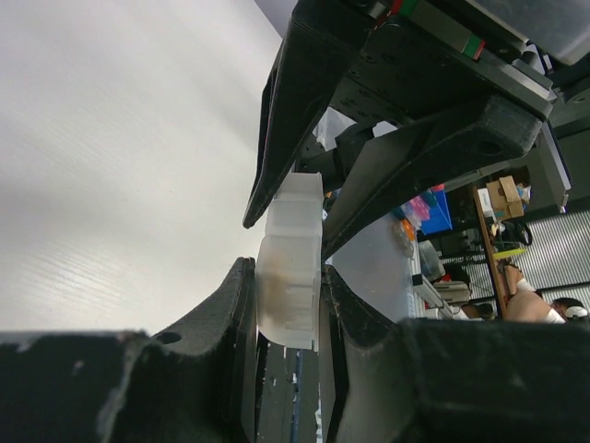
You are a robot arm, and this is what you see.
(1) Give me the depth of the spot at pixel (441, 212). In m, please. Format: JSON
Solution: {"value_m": 1.018}
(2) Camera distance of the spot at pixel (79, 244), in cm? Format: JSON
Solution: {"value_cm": 26.7}
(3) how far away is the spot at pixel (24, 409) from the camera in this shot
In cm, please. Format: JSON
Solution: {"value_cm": 3.0}
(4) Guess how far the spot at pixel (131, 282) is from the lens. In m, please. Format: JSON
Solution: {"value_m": 0.293}
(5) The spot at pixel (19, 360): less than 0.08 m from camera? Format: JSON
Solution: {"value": true}
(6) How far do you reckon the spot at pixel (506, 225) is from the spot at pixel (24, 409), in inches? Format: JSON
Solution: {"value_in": 139.4}
